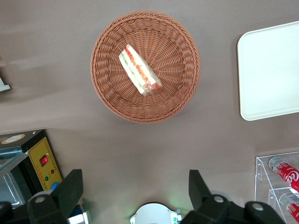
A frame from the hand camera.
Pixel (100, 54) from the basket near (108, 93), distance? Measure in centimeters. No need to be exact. About 11 centimeters.
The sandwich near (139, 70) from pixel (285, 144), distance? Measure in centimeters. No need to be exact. About 56 centimeters.
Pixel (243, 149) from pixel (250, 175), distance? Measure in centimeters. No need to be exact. About 12 centimeters.
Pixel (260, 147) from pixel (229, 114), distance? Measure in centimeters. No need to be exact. About 18 centimeters.
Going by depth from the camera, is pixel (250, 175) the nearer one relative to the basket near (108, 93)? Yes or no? No
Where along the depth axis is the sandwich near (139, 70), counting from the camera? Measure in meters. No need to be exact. 0.44 meters or so.
